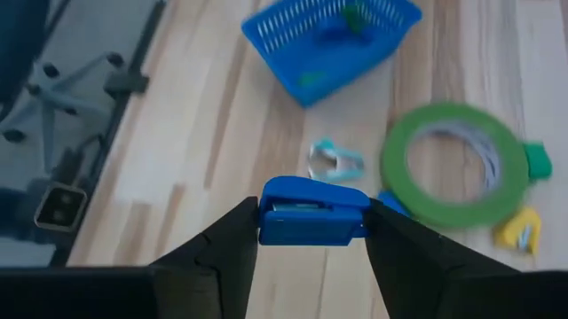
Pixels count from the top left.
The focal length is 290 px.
Q: More than 0.05 m between the camera and the small blue stapler near [312, 211]?
a: No
b: Yes
A: b
Q: how far is point [527, 40] from the small blue stapler near [312, 211] in real life
a: 0.240 m
b: 0.364 m
A: b
Q: What's the z-distance of point [488, 42] from the camera?
a: 0.318 m
b: 0.203 m
c: 0.498 m
d: 0.129 m
A: a
Q: What depth would a depth sensor at the camera report for point [503, 240]?
a: 1.153 m
b: 0.529 m
c: 0.242 m
A: c
Q: How far does point [177, 105] lie from the point of view of this shot?
a: 0.684 m
b: 0.355 m
A: b
